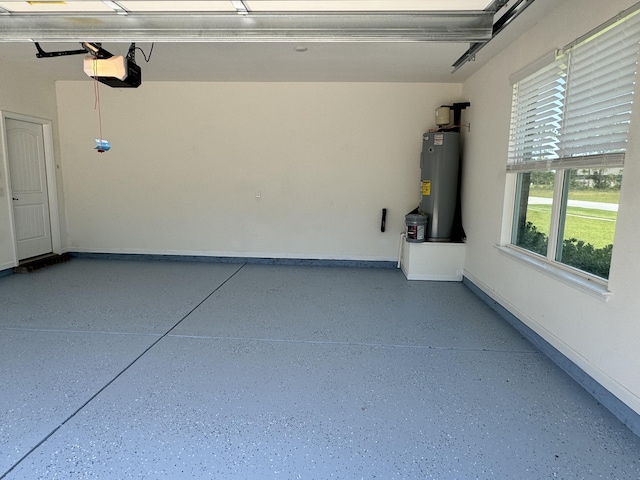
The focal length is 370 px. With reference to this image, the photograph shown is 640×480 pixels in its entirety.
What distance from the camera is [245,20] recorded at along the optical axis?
2.64m

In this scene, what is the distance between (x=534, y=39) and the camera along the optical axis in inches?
126

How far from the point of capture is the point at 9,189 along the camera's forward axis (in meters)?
4.90

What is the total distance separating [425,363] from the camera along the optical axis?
106 inches

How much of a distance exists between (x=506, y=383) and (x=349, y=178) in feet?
12.1

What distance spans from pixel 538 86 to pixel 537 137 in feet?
1.43

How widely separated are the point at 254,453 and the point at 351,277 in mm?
3425

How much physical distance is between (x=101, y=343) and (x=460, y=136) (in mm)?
4759

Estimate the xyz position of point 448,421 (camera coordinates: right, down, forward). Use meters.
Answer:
(0.71, 1.00, 2.03)

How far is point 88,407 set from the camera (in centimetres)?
211

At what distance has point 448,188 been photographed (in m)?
4.86

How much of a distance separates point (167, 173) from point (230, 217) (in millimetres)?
1168

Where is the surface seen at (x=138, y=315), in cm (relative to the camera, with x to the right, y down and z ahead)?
(-174, 72, 354)

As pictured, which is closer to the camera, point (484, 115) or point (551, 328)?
point (551, 328)

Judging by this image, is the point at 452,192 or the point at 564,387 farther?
the point at 452,192

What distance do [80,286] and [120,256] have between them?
1.57 metres

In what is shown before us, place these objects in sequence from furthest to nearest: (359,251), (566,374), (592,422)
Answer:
(359,251)
(566,374)
(592,422)

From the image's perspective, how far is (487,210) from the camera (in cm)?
413

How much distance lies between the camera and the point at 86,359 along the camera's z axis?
8.77 feet

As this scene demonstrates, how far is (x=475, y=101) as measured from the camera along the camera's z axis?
4.63 meters

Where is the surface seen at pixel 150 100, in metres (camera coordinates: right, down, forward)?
(-2.53, -2.08, 5.53)

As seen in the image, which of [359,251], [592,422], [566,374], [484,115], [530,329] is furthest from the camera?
[359,251]
